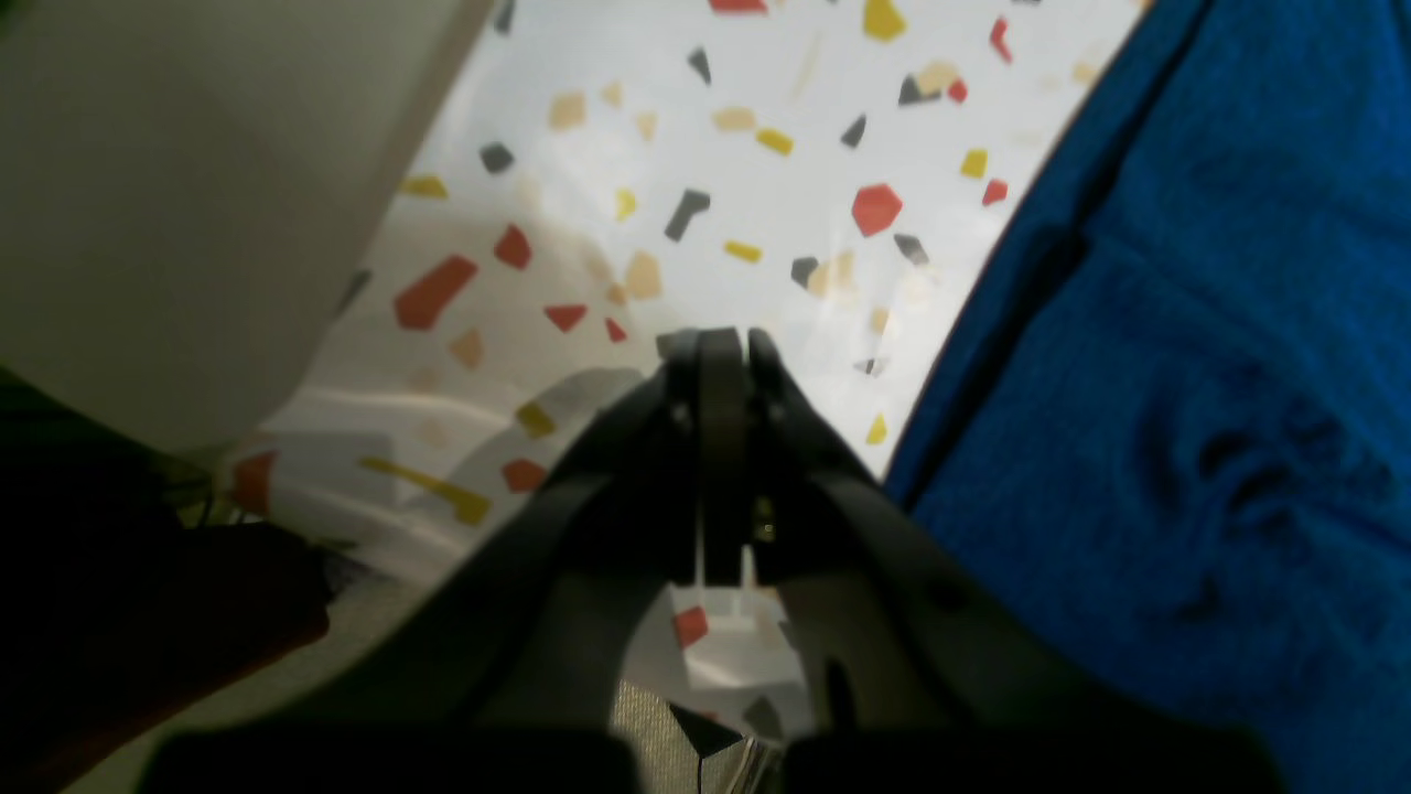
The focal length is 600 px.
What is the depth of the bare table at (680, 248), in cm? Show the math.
True size ≈ 13.6 cm
Edges: (439, 114), (923, 384)
Apparent size = sqrt((923 - 439)^2 + (384 - 114)^2) = 554 px
Distance = focal length * true size / apparent size = 600 * 13.6 / 554 = 14.7 cm
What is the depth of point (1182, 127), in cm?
16.2
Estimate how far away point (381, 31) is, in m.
0.151
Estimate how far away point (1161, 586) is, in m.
0.159
